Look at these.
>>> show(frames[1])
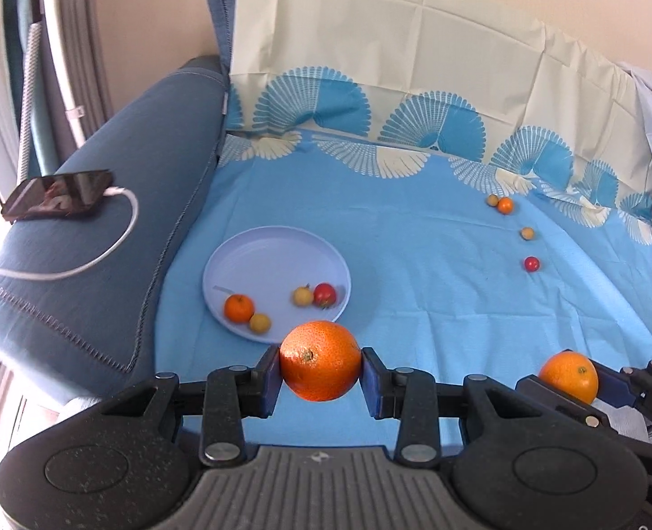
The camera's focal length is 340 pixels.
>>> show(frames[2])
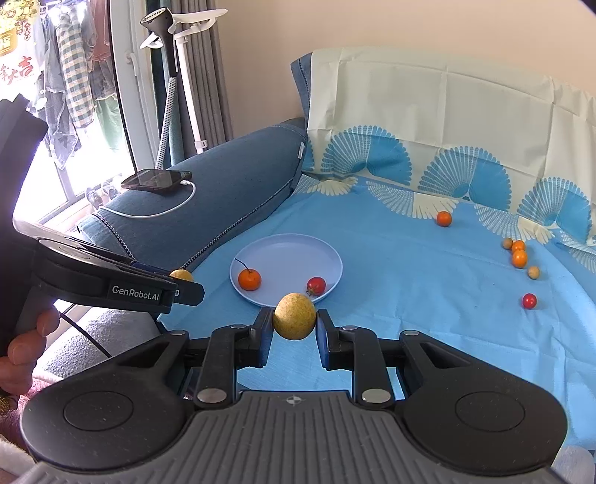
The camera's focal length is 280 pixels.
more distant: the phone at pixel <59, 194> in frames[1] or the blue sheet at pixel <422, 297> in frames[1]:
The blue sheet
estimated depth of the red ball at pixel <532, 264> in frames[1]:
542 mm
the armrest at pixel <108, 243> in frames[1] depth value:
300 mm
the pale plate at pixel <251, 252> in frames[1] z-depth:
484 mm
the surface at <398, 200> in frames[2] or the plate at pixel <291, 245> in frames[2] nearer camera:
The plate at pixel <291, 245> in frames[2]
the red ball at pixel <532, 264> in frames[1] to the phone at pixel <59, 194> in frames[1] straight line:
747 mm
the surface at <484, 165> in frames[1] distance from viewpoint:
744 mm
